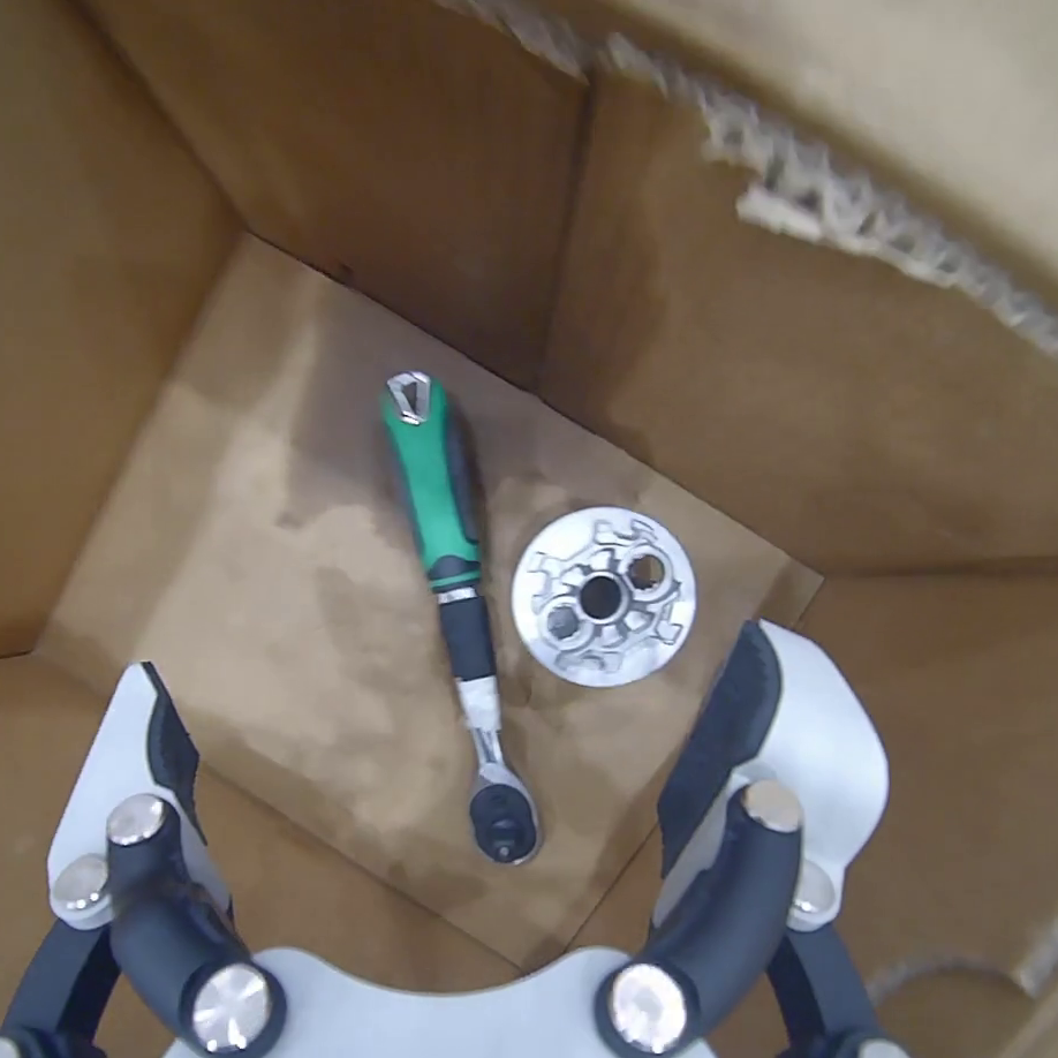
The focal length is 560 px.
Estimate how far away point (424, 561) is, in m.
0.222
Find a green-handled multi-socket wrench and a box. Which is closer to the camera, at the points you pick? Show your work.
Green-handled multi-socket wrench: at (420, 420), depth ~ 21.3 cm
Box: at (92, 280), depth ~ 18.1 cm
Comparison: 18.1 < 21.3
Answer: box
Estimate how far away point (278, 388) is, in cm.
24.2
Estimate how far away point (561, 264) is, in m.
0.132
